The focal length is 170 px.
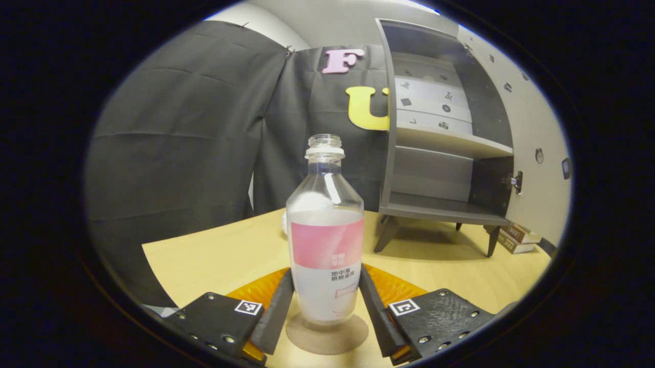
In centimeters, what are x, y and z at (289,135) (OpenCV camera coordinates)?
(-22.8, -35.1, 93.6)

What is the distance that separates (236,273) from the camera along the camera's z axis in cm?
23.8

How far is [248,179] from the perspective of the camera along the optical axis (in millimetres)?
930

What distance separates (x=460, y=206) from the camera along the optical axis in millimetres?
366

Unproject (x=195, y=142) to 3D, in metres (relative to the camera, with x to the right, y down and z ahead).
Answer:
(-0.650, -0.247, 0.586)

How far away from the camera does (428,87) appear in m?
0.49

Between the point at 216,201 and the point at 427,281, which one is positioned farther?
the point at 216,201

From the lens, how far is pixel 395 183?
1.842ft

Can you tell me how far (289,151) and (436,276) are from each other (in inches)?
37.93

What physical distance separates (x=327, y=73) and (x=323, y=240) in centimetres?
118.2

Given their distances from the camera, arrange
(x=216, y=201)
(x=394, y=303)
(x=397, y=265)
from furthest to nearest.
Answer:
(x=216, y=201) > (x=397, y=265) > (x=394, y=303)

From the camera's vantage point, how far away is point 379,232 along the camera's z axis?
505 mm

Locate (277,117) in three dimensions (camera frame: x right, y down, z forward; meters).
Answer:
(-0.322, -0.510, 0.942)

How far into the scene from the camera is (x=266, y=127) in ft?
3.19

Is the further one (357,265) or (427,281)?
(427,281)

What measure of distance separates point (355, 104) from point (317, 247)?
91.1 cm

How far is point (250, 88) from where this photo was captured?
0.79m

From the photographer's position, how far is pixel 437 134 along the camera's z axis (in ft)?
0.95

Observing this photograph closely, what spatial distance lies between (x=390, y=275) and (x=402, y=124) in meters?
0.33

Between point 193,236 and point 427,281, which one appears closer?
point 427,281

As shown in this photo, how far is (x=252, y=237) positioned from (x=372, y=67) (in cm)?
121.2

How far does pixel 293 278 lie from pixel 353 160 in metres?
0.77

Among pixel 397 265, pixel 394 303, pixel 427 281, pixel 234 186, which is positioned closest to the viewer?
pixel 394 303
